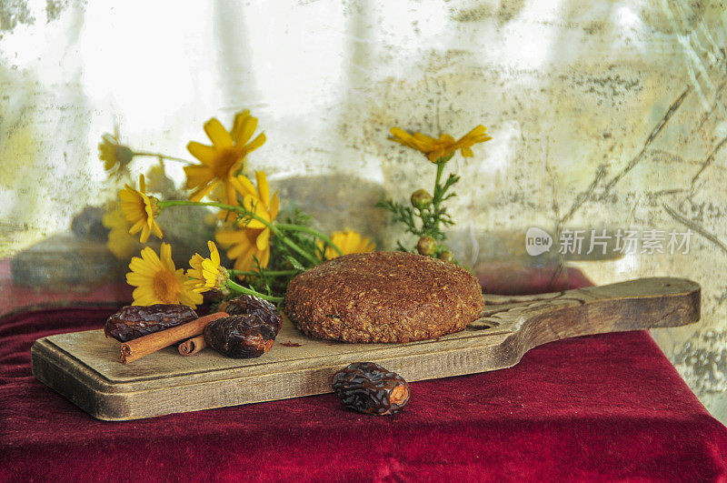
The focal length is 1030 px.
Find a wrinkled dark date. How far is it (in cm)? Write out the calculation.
Position in the image: (145, 320)
Opposite edges: (104, 328), (194, 311)
Span in the image = √((194 - 104)² + (328 - 311)²) = 92 px
Real span ≈ 4.6 cm
Depth = focal length × real span / span in the image = 1030 × 4.6 / 92 = 51.5 cm
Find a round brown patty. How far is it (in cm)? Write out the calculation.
Position in the image: (383, 297)
Opposite edges: (285, 301), (482, 296)
Span in the image = √((482 - 285)² + (301 - 296)²) = 197 px
Real span ≈ 10.3 cm
Depth = focal length × real span / span in the image = 1030 × 10.3 / 197 = 53.9 cm
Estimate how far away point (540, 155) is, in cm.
70.6
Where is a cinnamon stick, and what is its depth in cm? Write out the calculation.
Position in the image: (165, 337)
Opposite edges: (121, 356), (228, 314)
Span in the image = √((228 - 121)² + (356 - 314)²) = 115 px
Real span ≈ 5.7 cm
Depth = focal length × real span / span in the image = 1030 × 5.7 / 115 = 51.1 cm
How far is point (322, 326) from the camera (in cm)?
53.7
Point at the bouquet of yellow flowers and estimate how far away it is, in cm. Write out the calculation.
Position in the image: (257, 219)
Opposite edges: (110, 238), (451, 195)
Span in the image = √((451 - 110)² + (238 - 195)²) = 344 px
Real span ≈ 20.7 cm
Depth = focal length × real span / span in the image = 1030 × 20.7 / 344 = 62.0 cm
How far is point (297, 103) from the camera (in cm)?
68.1
